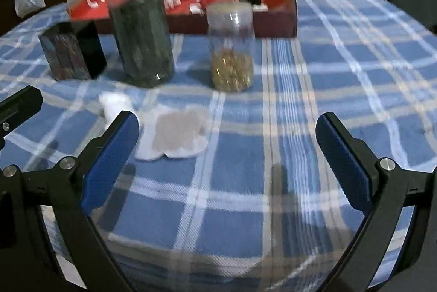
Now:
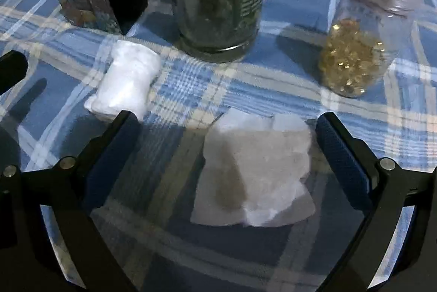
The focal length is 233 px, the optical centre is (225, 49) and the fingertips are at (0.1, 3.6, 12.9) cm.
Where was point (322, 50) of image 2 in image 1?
[211, 70]
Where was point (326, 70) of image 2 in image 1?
[215, 80]
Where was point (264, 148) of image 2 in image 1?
[177, 121]
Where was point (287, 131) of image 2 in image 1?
[190, 111]
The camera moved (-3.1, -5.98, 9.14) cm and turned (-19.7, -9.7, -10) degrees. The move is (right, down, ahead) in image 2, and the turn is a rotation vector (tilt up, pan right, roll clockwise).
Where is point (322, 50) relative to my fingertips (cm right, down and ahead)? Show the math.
Same point in image 1: (211, 70)
Lens distortion: too large to triangulate
Estimated depth ~ 14.9 cm
Right of the camera ~ 6.6 cm
Down from the camera ~ 0.1 cm
From the fingertips = (right, down, depth) - fingertips = (6.6, 0.1, 14.9) - (0.1, 3.6, 12.9) = (6.5, -3.5, 2.0) cm
If I closed now, would that point be between the fingertips? no
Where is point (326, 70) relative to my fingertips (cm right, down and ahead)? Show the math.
Same point in image 1: (215, 80)
Lens distortion: small
Corrected for the turn = (215, 80) rotated by (19.7, 9.7, 10) degrees = (257, 0)
Disparity in y = 0 - 70 = -70 px
Pixels from centre = 0 - 49 = -49 px
Depth = (focal length * move down - pixels from centre * move ahead) / disparity = (233 * (-5.98) - (-49) * 9.14) / (-70) = (-1393.34 - (-447.86)) / (-70) = -945.48 / (-70) = 13.5 cm
Right of the camera ~ 6.3 cm
Down from the camera ~ 1.3 cm
From the fingertips = (right, down, depth) - fingertips = (6.3, 1.3, 13.5) - (0.1, 3.6, 12.9) = (6.2, -2.3, 0.6) cm
If I closed now, would that point be between the fingertips? no
